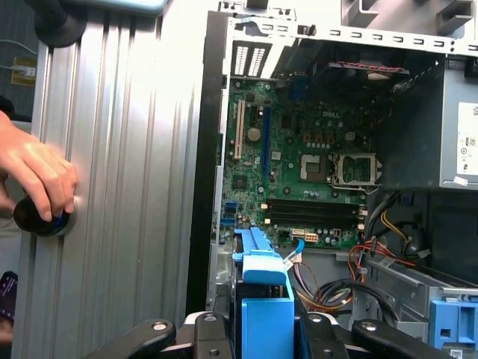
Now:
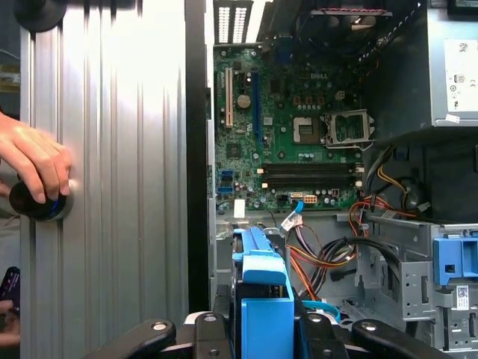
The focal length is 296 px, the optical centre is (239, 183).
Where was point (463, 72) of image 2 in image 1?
[475, 136]
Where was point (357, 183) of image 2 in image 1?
[359, 226]
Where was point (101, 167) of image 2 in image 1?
[106, 187]
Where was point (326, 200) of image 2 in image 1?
[327, 239]
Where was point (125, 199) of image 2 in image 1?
[128, 220]
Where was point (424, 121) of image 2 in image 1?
[432, 180]
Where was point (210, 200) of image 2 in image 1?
[212, 245]
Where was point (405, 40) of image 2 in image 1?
[420, 94]
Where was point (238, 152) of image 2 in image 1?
[244, 185]
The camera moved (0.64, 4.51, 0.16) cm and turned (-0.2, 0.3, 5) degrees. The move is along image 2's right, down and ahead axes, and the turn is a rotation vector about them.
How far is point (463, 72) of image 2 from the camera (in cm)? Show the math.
Match in image 1: (475, 136)
Lens distortion: small
Corrected for the turn = (475, 136) rotated by (0.2, -0.3, -5) degrees = (468, 115)
Shift in y = 115 - 72 = 43 px
Pixels from centre = 115 - 183 = -68 px
Depth = (focal length · move down - pixels from centre · move ahead) / shift = (296 · 4.51 - (-68) · 0.16) / 43 = (1334.96 - (-10.88)) / 43 = 1345.84 / 43 = 31.3 cm
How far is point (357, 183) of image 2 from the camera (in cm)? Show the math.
Match in image 1: (359, 226)
Lens distortion: small
Corrected for the turn = (359, 226) rotated by (0.2, -0.3, -5) degrees = (360, 214)
Shift in y = 214 - 183 = 31 px
Pixels from centre = 214 - 183 = 31 px
Depth = (focal length · move down - pixels from centre · move ahead) / shift = (296 · 4.51 - 31 · 0.16) / 31 = (1334.96 - 4.96) / 31 = 1330 / 31 = 42.9 cm
